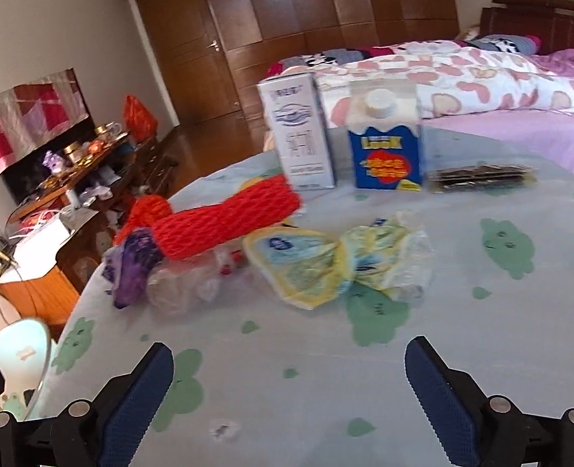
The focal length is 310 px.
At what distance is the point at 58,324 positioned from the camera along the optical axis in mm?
1111

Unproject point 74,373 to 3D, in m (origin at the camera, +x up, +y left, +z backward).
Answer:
(-0.114, 0.181, -0.200)

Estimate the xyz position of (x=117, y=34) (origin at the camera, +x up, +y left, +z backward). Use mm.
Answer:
(2188, 1800, -2504)

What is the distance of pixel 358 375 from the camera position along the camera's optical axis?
0.17 metres

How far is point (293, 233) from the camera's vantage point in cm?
22.6

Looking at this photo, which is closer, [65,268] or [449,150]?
[449,150]

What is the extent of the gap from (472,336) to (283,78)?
27.5 centimetres

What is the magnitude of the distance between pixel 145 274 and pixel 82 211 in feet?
3.79

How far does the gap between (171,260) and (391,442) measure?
0.663 ft

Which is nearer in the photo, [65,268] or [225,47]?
[65,268]

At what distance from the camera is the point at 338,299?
216 mm

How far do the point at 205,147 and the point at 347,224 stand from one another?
2.81 meters

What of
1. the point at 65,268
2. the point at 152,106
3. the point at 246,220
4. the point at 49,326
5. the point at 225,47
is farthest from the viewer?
the point at 152,106

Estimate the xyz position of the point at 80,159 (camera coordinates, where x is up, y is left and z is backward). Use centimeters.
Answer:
(40.7, 107.2, -134.8)

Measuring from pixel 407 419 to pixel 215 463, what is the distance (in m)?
0.11

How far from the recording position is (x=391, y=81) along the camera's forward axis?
27.7 centimetres

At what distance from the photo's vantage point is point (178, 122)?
12.572ft

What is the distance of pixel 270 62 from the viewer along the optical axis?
3.02 meters

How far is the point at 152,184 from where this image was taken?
1.93m

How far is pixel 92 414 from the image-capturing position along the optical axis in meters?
0.06

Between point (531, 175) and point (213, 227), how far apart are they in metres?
0.32

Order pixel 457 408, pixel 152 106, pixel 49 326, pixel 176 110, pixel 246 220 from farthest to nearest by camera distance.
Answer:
pixel 176 110, pixel 152 106, pixel 49 326, pixel 246 220, pixel 457 408
